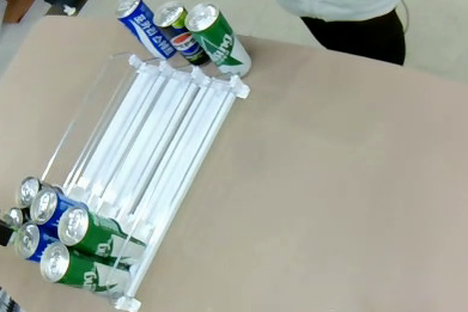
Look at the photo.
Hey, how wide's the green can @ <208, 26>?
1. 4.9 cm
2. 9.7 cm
1
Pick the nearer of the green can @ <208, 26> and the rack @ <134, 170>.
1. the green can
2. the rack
1
